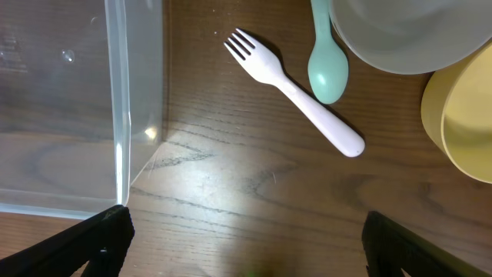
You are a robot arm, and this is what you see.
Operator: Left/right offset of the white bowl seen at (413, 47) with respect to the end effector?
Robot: It comes to 130 millimeters to the right.
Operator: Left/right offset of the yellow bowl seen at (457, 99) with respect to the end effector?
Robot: It comes to 185 millimeters to the right.
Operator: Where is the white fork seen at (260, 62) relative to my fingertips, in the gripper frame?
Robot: Move the gripper 13 millimeters to the right, 41 millimeters up and 143 millimeters forward.
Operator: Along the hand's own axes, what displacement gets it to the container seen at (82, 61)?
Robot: In the gripper's own frame, the offset from the fingertips to the container seen at (82, 61) is 146 millimeters to the left, 41 millimeters up and 158 millimeters forward.
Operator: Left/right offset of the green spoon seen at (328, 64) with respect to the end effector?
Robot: It comes to 70 millimeters to the right.
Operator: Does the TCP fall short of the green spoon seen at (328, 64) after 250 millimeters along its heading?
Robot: no
